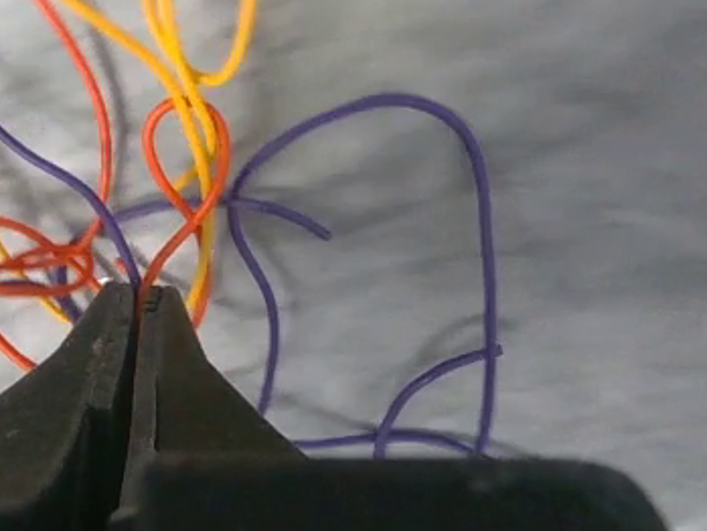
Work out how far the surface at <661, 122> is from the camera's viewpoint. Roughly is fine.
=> 6 in
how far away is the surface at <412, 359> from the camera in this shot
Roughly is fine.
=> 7 in
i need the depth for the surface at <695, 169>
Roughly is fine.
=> 6 in
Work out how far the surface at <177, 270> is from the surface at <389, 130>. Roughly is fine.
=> 2 in
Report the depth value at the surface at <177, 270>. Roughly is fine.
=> 7 in
